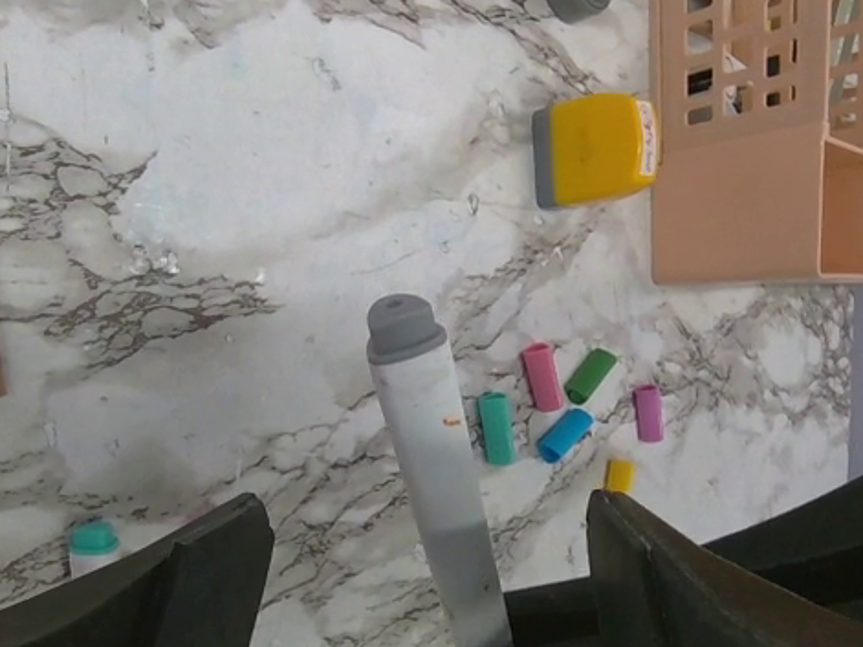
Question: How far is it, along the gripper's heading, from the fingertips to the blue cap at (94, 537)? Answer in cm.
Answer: 2.0cm

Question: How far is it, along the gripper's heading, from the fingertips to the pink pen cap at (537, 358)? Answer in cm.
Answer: 14.5cm

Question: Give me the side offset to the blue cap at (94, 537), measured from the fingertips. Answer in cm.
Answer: Left: 9.4cm

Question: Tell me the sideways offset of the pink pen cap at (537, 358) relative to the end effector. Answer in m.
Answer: Right: 0.043m

